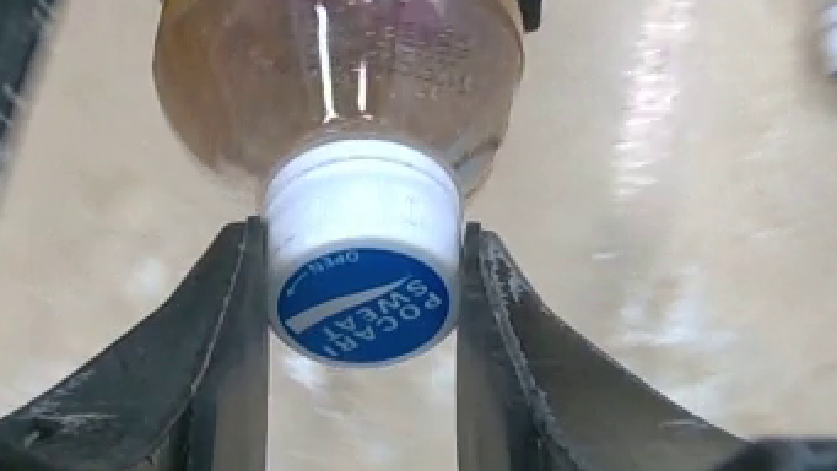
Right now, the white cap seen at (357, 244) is 2 centimeters from the gripper tips.
